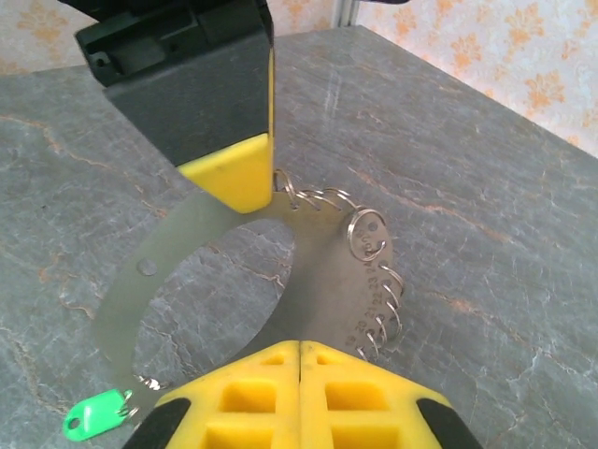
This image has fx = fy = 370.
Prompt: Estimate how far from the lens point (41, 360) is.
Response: about 0.24 metres

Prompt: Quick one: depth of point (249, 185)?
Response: about 0.14 metres

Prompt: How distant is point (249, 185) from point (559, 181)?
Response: about 0.43 metres

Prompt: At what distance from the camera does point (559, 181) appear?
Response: about 0.43 metres

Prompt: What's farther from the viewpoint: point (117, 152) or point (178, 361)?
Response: point (117, 152)

